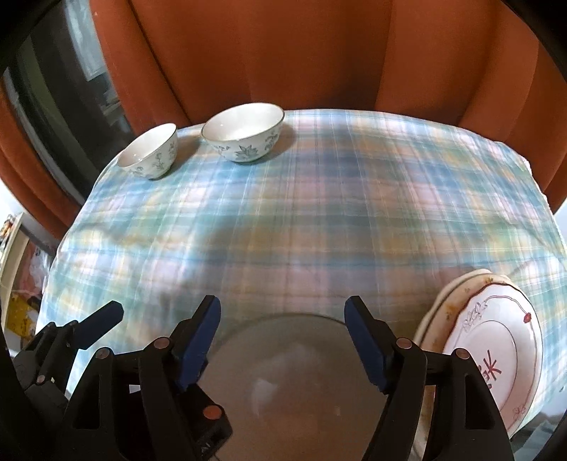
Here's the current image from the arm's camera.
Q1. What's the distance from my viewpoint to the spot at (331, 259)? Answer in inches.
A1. 8.7 inches

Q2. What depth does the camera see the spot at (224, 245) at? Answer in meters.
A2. 0.246 meters

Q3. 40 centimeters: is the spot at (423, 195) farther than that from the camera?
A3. no

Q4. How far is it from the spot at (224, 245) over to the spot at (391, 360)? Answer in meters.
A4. 0.213 meters

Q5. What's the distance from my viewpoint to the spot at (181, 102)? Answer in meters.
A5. 0.375 meters

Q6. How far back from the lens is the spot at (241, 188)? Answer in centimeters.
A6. 29.3 centimeters

